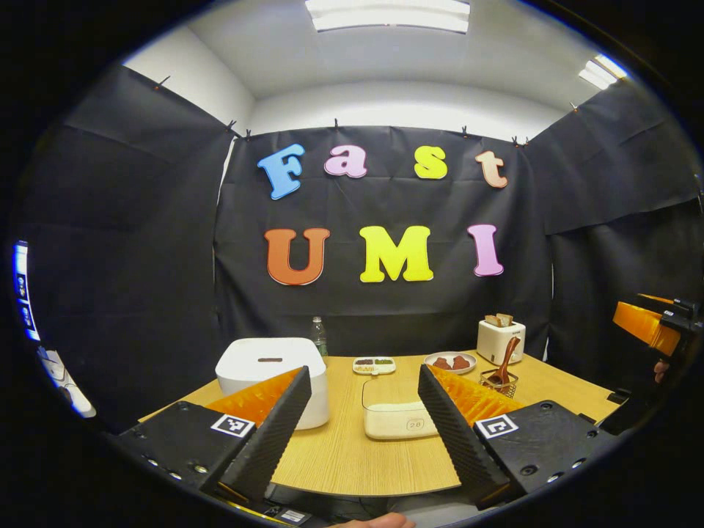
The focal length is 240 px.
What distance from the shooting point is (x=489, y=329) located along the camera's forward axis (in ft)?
2.337

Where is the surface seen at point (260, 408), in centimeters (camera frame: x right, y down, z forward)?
(-4.7, 8.0, 8.8)

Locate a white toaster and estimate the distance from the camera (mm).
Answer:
(500, 339), 629 mm

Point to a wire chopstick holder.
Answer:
(498, 380)

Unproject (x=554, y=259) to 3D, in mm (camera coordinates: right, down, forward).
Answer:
(975, -33, 819)

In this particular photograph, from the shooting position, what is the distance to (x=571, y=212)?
2.298 feet

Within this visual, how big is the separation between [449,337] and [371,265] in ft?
1.777

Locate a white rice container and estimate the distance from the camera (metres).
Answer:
(399, 416), 0.372 metres

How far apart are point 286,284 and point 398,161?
2.935ft

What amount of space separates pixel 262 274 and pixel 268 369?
2.462 ft

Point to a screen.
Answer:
(22, 290)

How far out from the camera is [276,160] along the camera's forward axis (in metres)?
1.124

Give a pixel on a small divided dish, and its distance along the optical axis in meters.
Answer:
(374, 364), 0.797 meters

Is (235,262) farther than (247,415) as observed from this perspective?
Yes

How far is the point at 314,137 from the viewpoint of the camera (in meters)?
1.144

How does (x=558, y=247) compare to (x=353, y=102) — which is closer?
(x=558, y=247)

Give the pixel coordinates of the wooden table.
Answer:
[346,454]

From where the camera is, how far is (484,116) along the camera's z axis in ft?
3.740

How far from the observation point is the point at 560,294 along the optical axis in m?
0.773

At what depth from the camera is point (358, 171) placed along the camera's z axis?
1.105 meters

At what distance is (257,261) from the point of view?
3.499 ft

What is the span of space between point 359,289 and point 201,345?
83.4 centimetres

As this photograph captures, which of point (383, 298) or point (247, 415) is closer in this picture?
point (247, 415)
